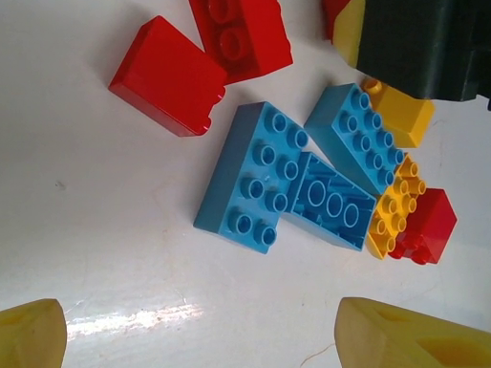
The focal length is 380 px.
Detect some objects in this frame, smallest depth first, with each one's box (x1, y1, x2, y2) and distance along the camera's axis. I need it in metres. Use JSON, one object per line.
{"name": "red toy brick", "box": [109, 16, 226, 137], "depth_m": 0.143}
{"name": "blue toy brick", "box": [194, 102, 309, 253], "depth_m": 0.162}
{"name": "blue toy brick", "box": [283, 152, 376, 251], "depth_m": 0.191}
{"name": "blue toy brick", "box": [305, 84, 404, 195], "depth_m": 0.195}
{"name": "yellow toy brick", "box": [367, 154, 426, 259], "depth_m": 0.227}
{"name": "red toy brick", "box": [390, 188, 458, 265], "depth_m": 0.233}

